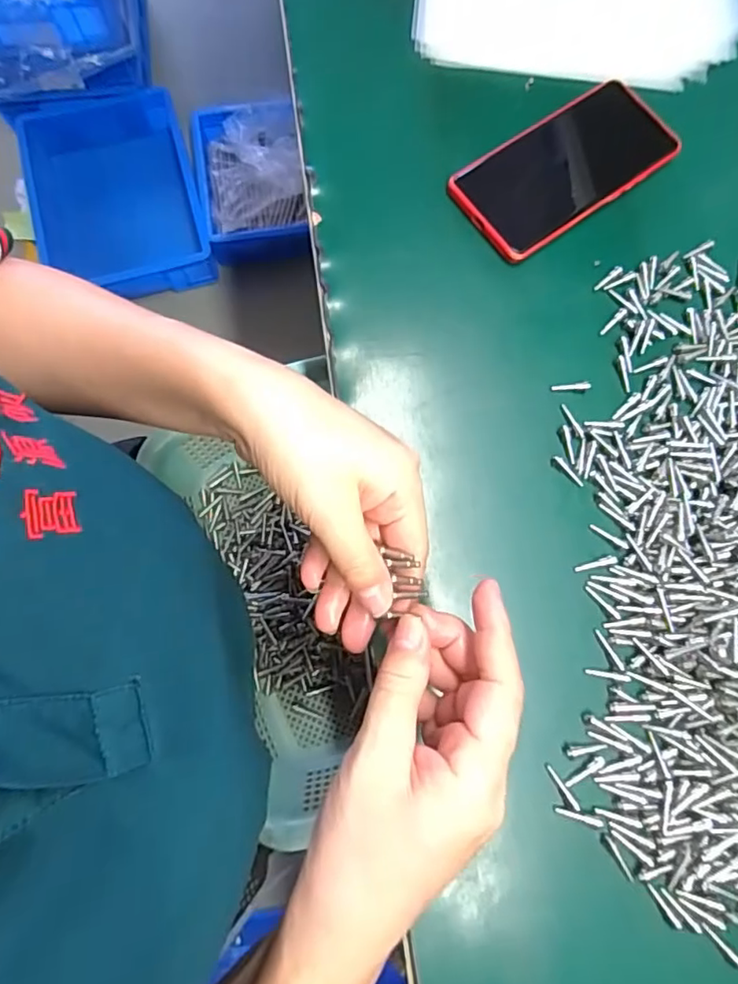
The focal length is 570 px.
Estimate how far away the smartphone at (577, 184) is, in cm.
41.4
